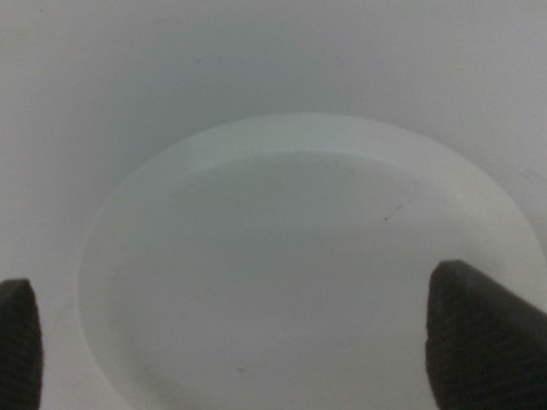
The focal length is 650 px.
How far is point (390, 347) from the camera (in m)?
0.244
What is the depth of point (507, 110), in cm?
35.8
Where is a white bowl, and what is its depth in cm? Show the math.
Pixel: (318, 251)
Edge pixels: (84, 262), (543, 262)
Size in the image = 543 - 84 = 459 px
Actual size ≈ 18.5 cm
Depth = focal length * actual size / size in the image = 650 * 18.5 / 459 = 26.2 cm
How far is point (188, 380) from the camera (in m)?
0.241
